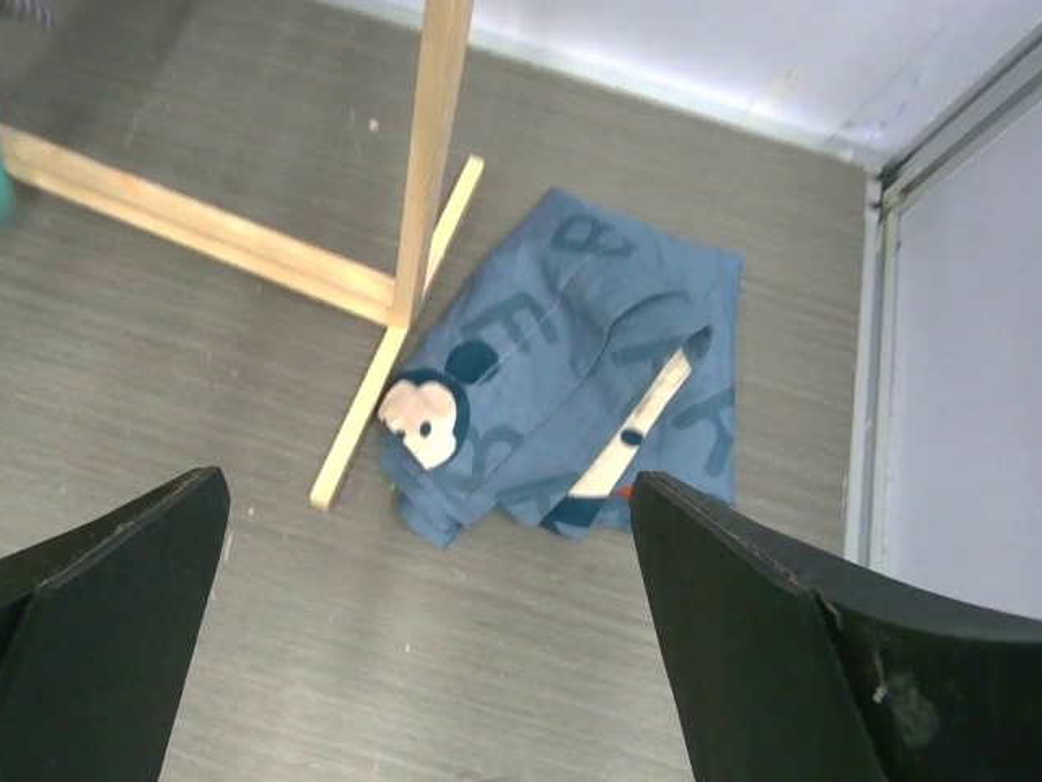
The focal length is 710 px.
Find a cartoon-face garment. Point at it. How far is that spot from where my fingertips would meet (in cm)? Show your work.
Where the fingertips would meet: pixel (423, 485), depth ~ 14.9 cm
Cartoon-face garment: pixel (570, 351), depth ~ 44.9 cm
Ahead = object depth - fingertip depth = 44.9 - 14.9 = 30.0 cm
Right of the fingertips ~ 8.8 cm
Down from the fingertips ~ -4.9 cm
Distance = sqrt(ahead**2 + right**2 + down**2) = sqrt(30.0**2 + 8.8**2 + (-4.9)**2) = 31.6 cm
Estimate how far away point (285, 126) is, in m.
0.530
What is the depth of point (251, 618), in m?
0.410
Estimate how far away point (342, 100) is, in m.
0.545
